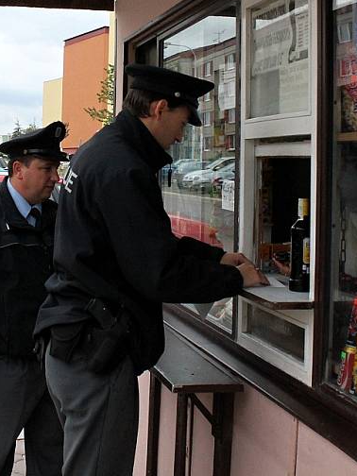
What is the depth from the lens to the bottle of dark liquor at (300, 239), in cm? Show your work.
Opposite edges: (300, 198), (298, 292)
Real size across the view ≈ 33.7 cm
Size in pixels = √((300 − 298)² + (292 − 198)²) = 94 px
Focal length ≈ 710 px
Depth = focal length × real size ÷ size in pixels = 710 × 33.7 ÷ 94 = 254.5 cm
